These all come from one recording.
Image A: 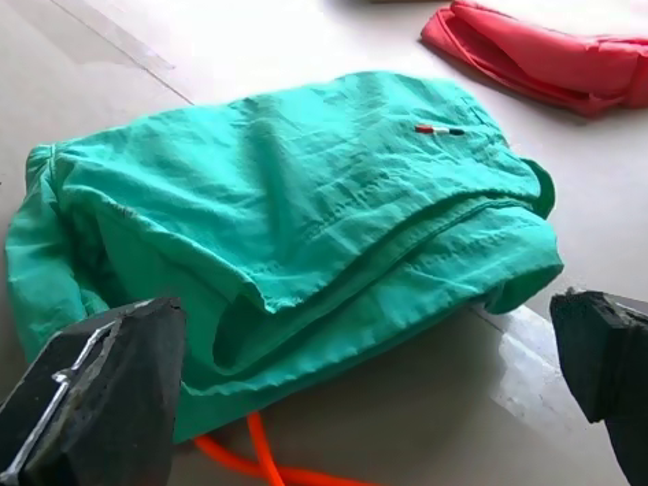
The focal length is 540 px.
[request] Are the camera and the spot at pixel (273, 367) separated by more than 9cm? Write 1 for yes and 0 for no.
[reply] 1
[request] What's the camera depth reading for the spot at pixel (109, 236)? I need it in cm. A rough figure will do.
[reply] Approximately 22cm
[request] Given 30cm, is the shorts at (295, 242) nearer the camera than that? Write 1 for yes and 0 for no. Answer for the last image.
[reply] 1
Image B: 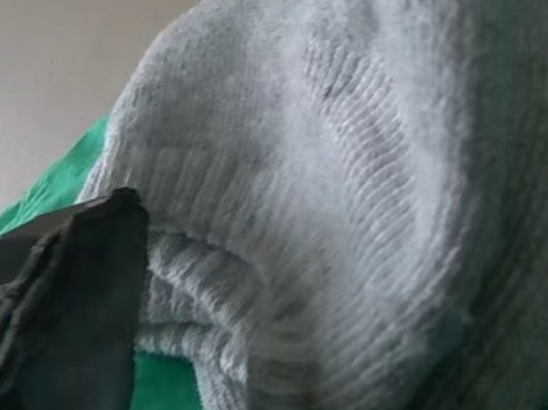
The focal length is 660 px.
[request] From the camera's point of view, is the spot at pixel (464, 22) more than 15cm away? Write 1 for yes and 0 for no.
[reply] 0
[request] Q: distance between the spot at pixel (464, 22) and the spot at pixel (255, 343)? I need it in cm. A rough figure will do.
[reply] Approximately 5cm
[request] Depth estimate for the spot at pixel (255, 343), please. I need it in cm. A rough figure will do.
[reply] Approximately 9cm
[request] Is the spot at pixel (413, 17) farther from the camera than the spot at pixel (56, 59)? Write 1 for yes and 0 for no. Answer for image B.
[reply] 0
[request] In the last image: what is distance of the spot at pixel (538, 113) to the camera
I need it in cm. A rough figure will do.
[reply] Approximately 6cm
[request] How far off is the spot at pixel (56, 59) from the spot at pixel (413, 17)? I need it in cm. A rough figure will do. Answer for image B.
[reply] Approximately 20cm
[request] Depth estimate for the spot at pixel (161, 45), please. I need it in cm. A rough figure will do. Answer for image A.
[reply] Approximately 44cm
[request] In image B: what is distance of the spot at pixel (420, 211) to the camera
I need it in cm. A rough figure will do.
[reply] Approximately 7cm
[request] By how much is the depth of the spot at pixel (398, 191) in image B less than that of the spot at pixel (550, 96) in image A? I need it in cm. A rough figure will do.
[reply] 34cm
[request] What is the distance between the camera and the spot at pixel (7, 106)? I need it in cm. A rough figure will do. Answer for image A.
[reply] Approximately 36cm
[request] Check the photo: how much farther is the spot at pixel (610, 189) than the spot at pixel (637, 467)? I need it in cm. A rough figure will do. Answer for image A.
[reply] Approximately 25cm
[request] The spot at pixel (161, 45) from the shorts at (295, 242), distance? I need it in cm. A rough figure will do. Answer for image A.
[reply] Approximately 30cm
